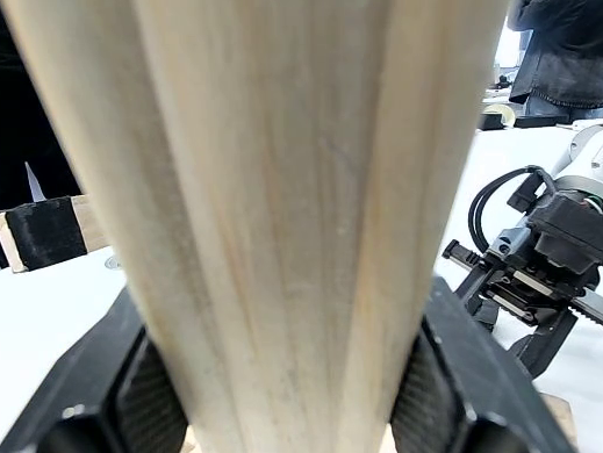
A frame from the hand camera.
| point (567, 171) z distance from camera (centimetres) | 24.0 |
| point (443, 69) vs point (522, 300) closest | point (443, 69) |
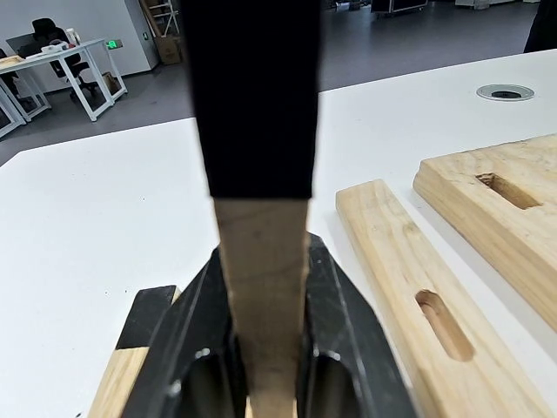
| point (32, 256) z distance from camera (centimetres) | 21.2 |
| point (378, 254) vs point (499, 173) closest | point (378, 254) |
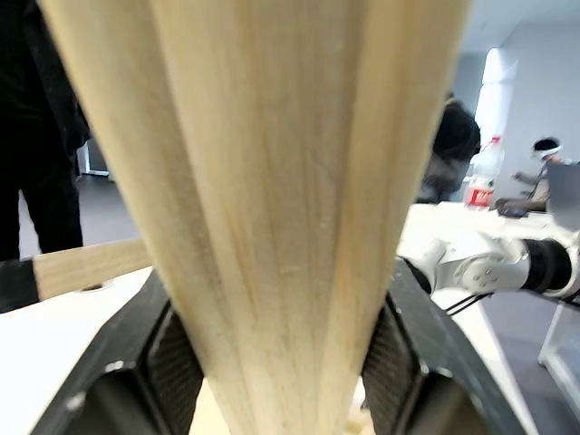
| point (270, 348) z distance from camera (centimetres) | 6.1 |
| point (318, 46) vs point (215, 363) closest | point (318, 46) |
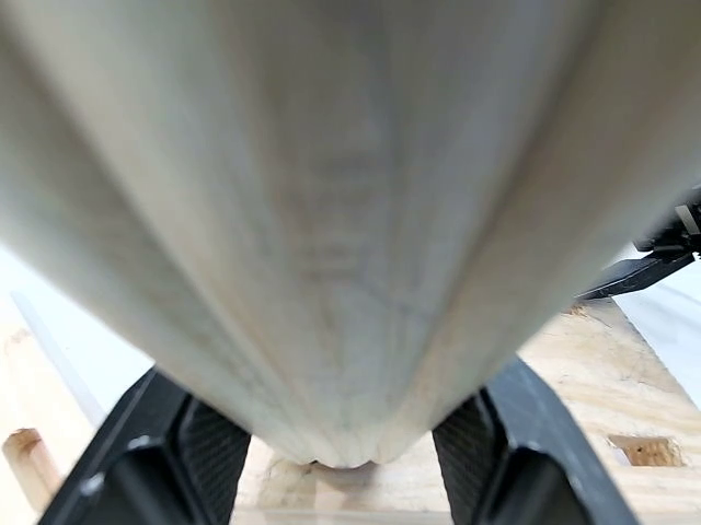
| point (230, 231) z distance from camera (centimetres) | 4.0 |
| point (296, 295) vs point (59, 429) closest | point (296, 295) |
